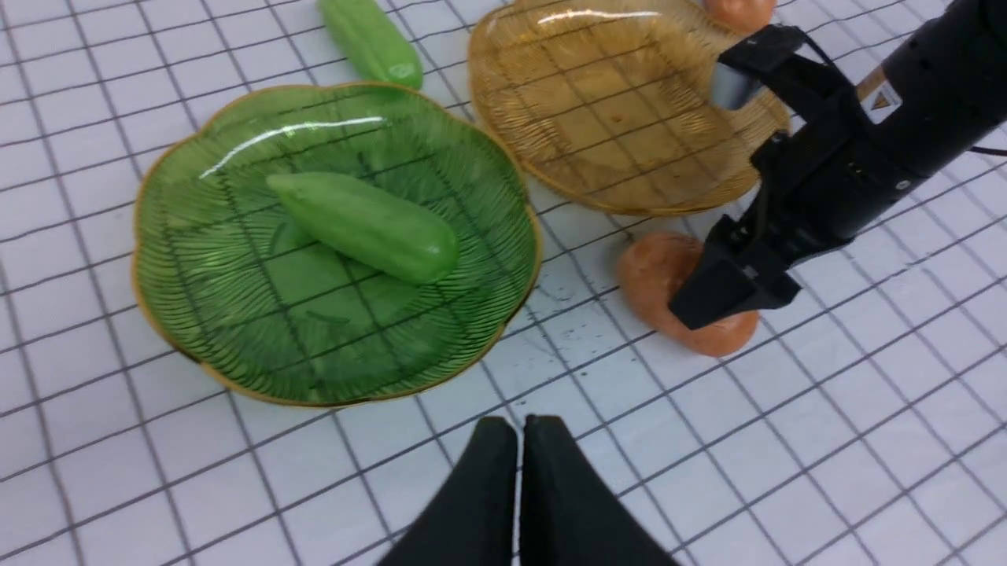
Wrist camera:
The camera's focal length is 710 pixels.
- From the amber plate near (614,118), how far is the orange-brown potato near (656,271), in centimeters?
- ~18.7cm.
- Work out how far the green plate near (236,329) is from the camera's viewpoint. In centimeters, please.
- ~44.0cm.
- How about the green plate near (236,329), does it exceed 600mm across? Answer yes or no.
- No.
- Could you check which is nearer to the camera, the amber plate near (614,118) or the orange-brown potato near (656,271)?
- The orange-brown potato.
